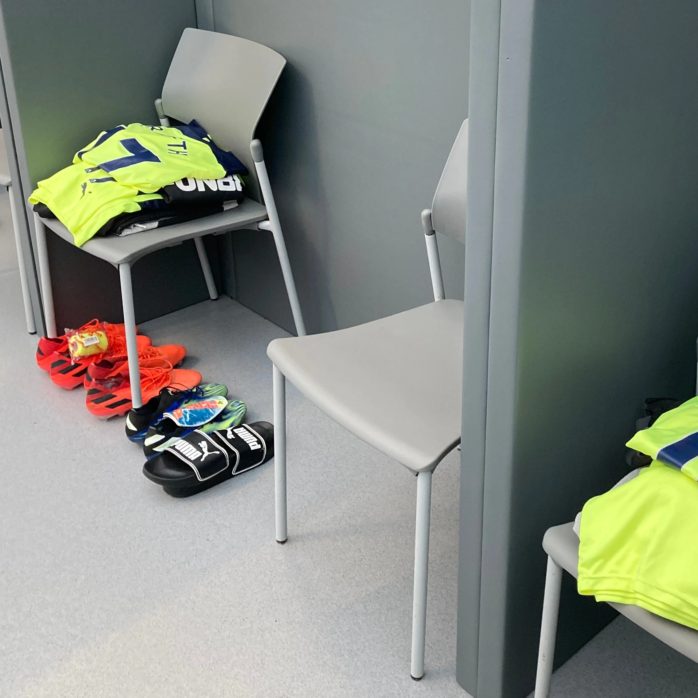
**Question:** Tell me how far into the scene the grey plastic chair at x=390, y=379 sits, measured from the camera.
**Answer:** About 199.3 cm.

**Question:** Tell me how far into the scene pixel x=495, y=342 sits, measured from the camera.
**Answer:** About 165.8 cm.

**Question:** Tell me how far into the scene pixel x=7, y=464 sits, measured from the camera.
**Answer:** About 246.0 cm.

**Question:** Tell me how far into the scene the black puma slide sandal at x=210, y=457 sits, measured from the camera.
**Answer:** About 239.8 cm.

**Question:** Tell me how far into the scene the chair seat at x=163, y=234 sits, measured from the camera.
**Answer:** About 254.7 cm.

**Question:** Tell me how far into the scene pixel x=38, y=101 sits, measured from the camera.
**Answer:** About 264.9 cm.

